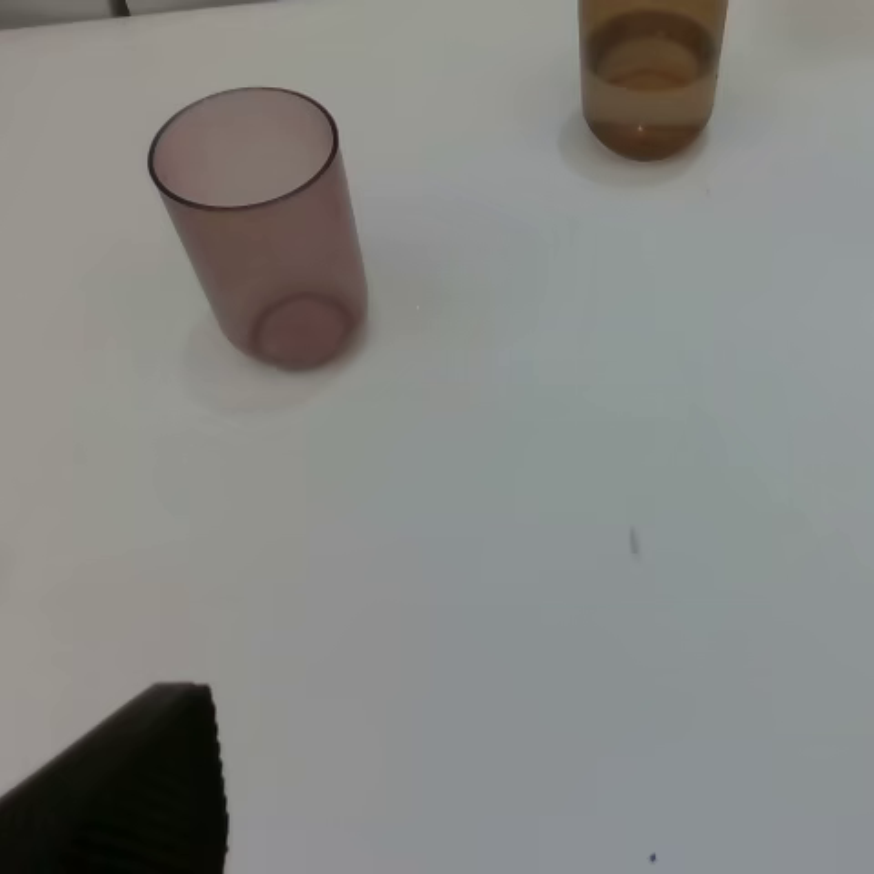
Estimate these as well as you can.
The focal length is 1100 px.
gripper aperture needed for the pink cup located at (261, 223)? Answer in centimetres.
6.0 centimetres

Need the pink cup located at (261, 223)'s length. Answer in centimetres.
10.7 centimetres

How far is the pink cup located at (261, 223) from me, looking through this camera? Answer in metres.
0.370 metres

